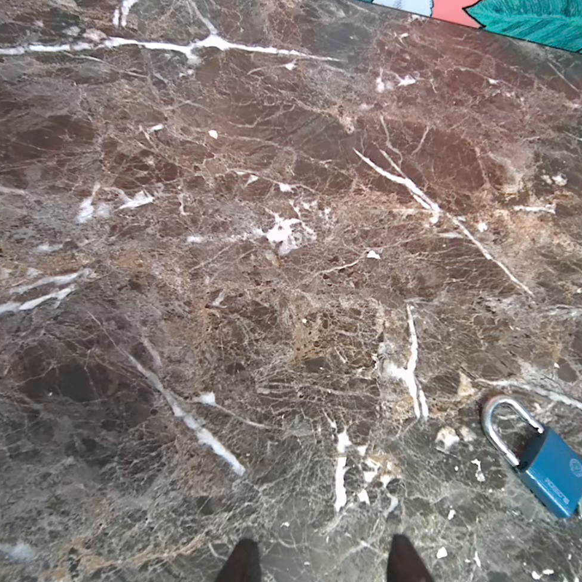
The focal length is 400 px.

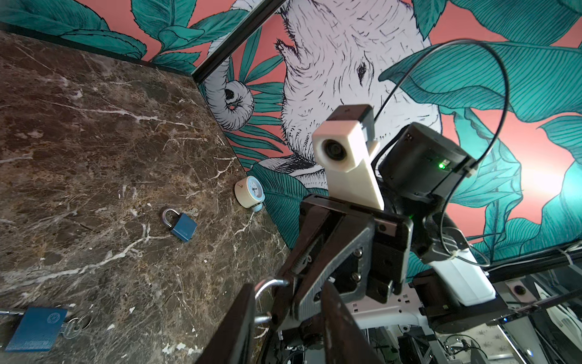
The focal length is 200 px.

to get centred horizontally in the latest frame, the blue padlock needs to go right.
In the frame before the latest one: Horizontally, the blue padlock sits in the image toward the right.
